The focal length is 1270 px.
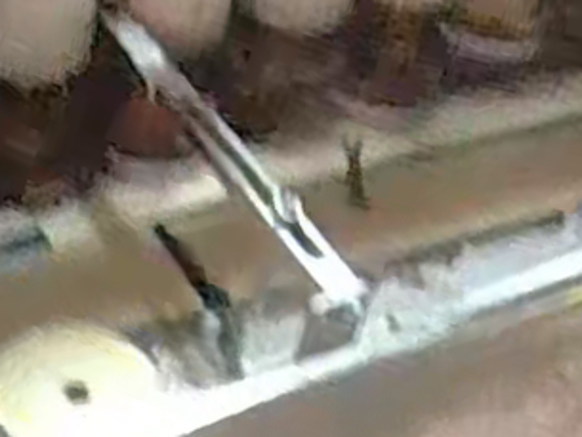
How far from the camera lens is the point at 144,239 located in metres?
1.09

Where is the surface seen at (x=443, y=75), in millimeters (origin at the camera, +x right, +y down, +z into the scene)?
(154, -145, 1282)

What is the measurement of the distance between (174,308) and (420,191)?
11.53 inches

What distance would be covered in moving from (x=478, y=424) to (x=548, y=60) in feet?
2.18

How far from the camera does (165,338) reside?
101.6 centimetres

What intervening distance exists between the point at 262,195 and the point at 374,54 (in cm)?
37.9

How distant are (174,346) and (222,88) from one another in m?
0.28

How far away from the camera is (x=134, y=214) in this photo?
1090 mm

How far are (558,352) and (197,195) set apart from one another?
15.86 inches

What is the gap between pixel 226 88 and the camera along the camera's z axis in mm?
1183

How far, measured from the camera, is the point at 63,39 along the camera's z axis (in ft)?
3.37

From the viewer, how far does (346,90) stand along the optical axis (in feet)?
4.04

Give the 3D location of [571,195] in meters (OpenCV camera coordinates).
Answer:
(0.266, -0.022, 1.213)

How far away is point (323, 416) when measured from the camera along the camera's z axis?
0.69 m

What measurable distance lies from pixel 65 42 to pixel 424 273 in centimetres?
36.4

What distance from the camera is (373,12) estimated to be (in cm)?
120.1

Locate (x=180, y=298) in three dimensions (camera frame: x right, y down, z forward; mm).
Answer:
(-93, 67, 1064)

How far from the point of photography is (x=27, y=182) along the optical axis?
1.07 meters
